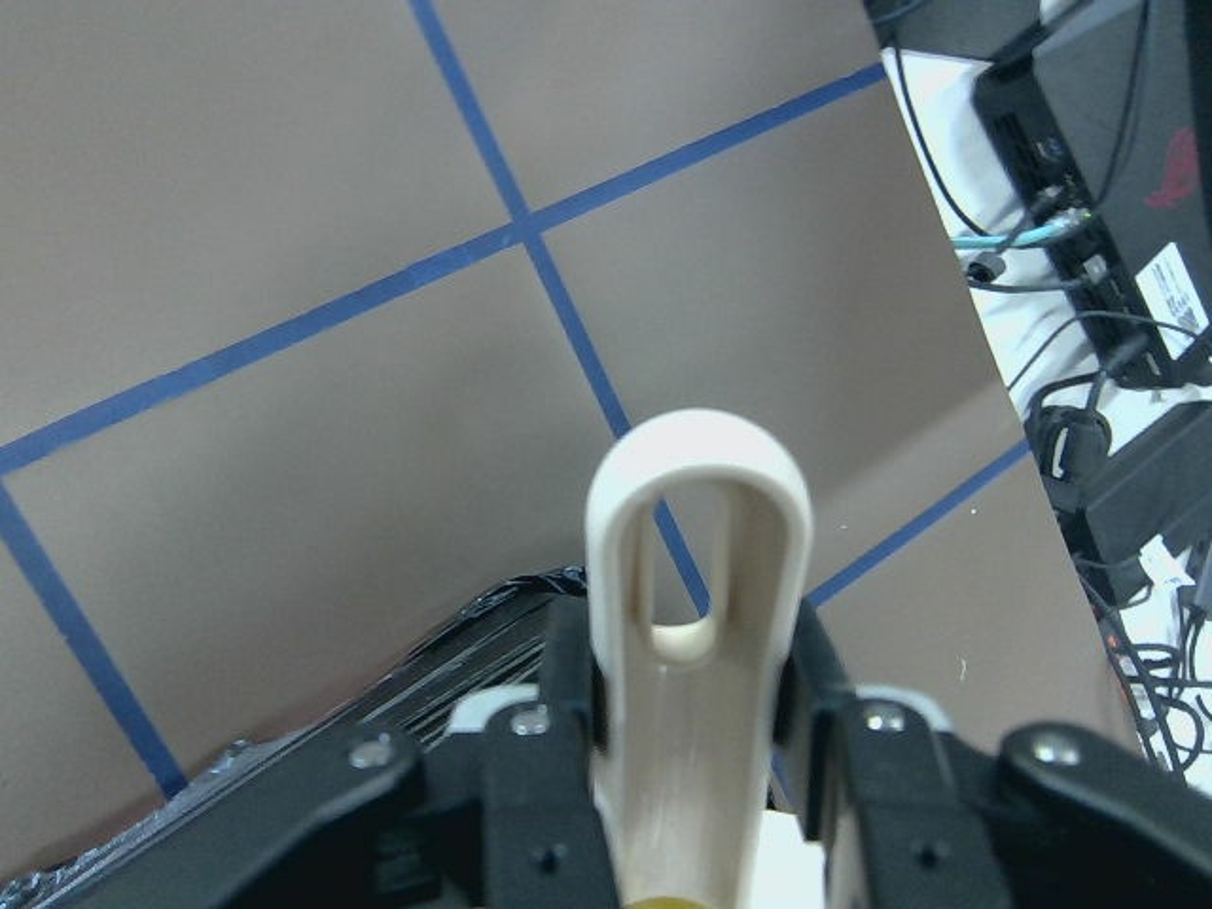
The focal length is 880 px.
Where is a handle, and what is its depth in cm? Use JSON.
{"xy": [684, 762], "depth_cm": 16.5}
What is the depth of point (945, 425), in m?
0.539
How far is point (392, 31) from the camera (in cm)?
41.2
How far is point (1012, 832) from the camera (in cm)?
10.4
